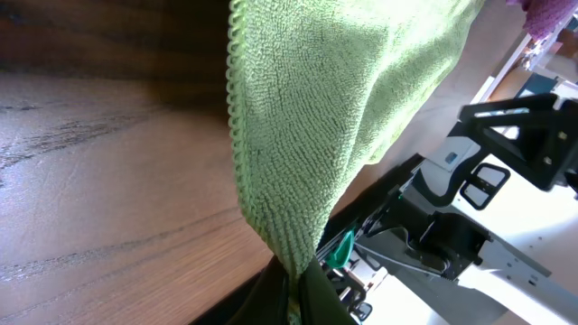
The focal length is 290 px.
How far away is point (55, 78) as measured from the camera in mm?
68

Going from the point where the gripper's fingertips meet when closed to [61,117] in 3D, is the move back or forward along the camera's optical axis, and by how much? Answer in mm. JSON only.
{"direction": "back", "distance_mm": 22}

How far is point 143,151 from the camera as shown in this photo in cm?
9.9

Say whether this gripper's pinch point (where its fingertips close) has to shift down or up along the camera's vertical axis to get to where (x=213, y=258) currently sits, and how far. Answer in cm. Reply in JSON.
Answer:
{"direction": "down", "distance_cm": 2.9}

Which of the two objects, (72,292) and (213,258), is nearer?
(72,292)

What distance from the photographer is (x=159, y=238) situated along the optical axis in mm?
135

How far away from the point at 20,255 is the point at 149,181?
0.136 feet

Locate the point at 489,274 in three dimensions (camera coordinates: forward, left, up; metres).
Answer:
(0.387, -0.265, -0.150)

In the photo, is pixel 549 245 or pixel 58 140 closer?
pixel 58 140

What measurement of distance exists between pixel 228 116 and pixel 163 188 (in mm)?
39

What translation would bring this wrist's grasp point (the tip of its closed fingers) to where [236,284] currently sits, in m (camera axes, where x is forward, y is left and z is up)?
(0.167, 0.048, -0.076)

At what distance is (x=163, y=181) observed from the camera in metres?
0.116

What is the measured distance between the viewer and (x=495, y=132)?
0.258 meters

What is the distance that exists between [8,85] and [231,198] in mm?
111

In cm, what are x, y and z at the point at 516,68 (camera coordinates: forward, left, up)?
(105.8, -82.0, 34.6)

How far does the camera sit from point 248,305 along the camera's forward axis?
0.200 feet

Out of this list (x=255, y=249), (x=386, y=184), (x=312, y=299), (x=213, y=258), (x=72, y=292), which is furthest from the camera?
(x=386, y=184)

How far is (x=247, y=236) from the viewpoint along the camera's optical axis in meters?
0.214

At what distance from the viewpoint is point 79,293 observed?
0.117m

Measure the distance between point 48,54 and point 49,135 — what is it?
0.021m

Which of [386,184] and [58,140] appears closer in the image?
[58,140]

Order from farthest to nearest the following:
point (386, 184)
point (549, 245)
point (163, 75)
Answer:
point (549, 245) → point (386, 184) → point (163, 75)

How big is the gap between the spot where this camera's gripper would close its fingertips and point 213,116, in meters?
0.062

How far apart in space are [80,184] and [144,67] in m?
0.041

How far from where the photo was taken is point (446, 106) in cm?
54.9

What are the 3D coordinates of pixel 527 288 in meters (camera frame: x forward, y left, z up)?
(0.373, -0.304, -0.162)

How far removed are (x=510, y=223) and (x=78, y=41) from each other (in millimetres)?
3614
